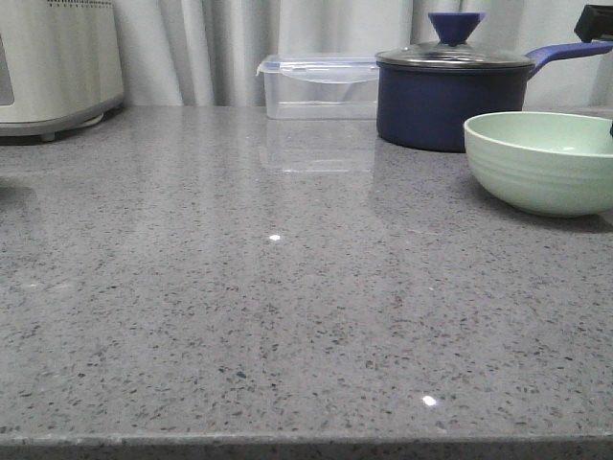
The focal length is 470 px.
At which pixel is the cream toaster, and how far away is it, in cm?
(61, 70), 51.9 cm
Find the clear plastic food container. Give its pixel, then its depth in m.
(278, 71), 0.619 m
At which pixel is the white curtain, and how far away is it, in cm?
(176, 53), 78.8 cm
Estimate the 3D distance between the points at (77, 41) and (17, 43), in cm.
8.0
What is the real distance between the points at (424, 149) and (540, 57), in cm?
21.5
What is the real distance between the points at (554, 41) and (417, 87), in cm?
41.4
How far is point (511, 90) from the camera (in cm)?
48.4
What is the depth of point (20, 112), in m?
0.498
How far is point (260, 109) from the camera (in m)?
0.789
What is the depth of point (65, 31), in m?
0.522
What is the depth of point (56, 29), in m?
0.508
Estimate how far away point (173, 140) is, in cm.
76.9
